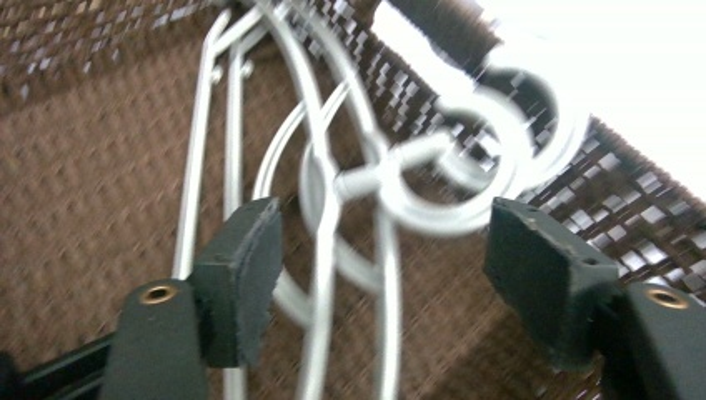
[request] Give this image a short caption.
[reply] White wire rack in a brown woven basket
[request] Which sits closer to the camera, the spot at pixel (566, 302) or the point at pixel (467, 179), in this frame?
[reply] The spot at pixel (566, 302)
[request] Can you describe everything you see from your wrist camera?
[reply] A white, curved wire frame with rods and loops lies against a brown woven surface that looks like the inside of a basket. Two dark gripper fingers reach in from the lower left and lower right. The upper right corner is very bright and washed out.
[request] Need to know how much deeper the spot at pixel (75, 262) is than the spot at pixel (595, 307). Round it. Write numbers in words.
[reply] Fourteen centimetres
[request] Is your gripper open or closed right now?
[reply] Open
[request] Say how far the point at pixel (467, 179) is from the spot at pixel (182, 137). Round it. Write numbers in words.
[reply] Nineteen centimetres
